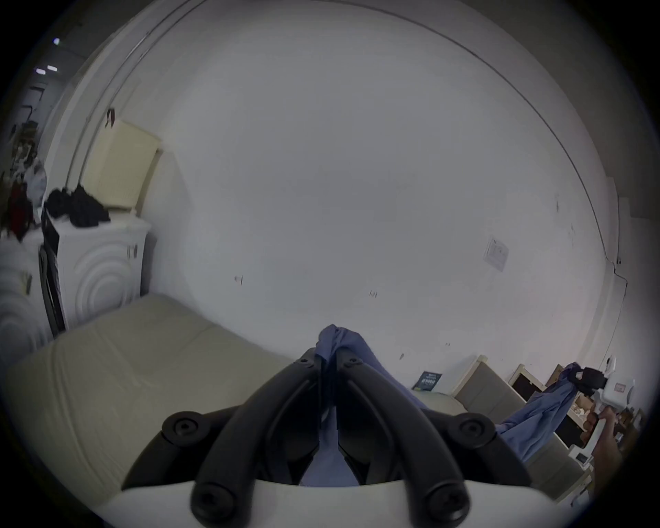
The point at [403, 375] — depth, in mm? It's roughly 1028 millimetres from the lens.
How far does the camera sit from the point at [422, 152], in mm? About 803 millimetres from the camera.
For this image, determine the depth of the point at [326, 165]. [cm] It's about 82.6 centimetres away.
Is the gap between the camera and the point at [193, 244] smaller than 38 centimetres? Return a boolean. false
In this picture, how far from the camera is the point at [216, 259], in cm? Maybe 90.9 centimetres.
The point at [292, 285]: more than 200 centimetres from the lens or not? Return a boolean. false
